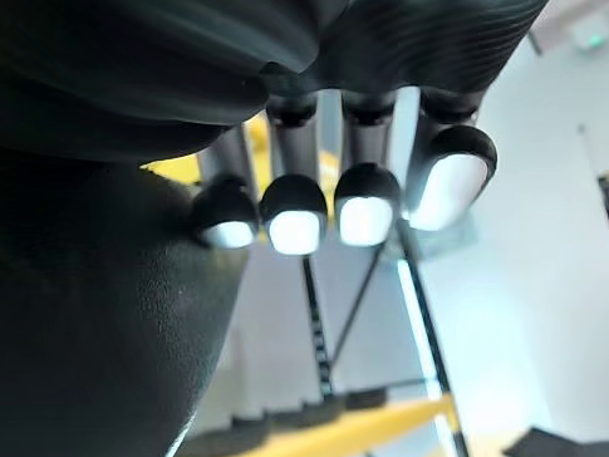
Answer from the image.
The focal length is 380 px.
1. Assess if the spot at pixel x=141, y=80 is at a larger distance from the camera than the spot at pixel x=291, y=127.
no
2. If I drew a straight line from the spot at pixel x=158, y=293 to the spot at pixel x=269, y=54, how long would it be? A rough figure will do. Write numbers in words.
five centimetres
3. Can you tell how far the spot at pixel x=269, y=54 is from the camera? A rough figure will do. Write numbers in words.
six centimetres
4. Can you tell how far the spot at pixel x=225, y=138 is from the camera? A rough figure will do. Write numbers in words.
eleven centimetres
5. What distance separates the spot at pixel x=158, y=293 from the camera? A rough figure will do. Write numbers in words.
eight centimetres
